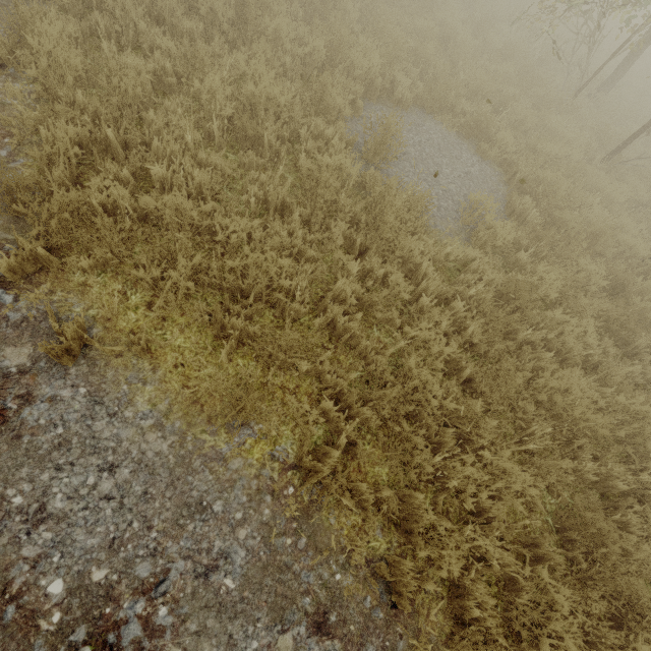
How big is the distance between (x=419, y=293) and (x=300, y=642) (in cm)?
344

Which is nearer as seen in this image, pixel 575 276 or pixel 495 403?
pixel 495 403

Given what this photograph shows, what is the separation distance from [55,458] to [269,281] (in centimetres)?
218

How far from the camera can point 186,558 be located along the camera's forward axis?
89.2 inches

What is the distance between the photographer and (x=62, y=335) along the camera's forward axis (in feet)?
8.21

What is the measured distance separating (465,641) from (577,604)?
1119mm

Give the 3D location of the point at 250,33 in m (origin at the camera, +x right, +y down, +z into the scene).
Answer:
(-1.17, -4.57, 5.09)

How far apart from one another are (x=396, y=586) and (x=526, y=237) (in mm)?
5395

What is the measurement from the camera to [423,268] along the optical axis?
4.00 m

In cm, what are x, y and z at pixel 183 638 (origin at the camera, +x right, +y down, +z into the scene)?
(-91, 200, 208)

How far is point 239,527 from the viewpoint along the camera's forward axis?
96.6 inches

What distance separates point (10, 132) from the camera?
330 centimetres

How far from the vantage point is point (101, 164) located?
3420mm

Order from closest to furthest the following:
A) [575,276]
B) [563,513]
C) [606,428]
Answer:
[563,513] < [606,428] < [575,276]

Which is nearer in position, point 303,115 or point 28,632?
point 28,632

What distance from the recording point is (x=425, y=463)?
2752mm

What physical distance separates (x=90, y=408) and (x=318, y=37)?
6919 millimetres

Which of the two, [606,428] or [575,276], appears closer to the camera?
[606,428]

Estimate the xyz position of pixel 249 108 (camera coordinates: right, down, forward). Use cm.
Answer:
(-100, -285, 428)

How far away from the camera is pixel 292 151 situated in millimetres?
4738

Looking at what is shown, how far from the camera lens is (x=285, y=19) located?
5.19 metres

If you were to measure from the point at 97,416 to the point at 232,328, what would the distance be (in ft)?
3.94

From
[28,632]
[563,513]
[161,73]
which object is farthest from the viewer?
[161,73]
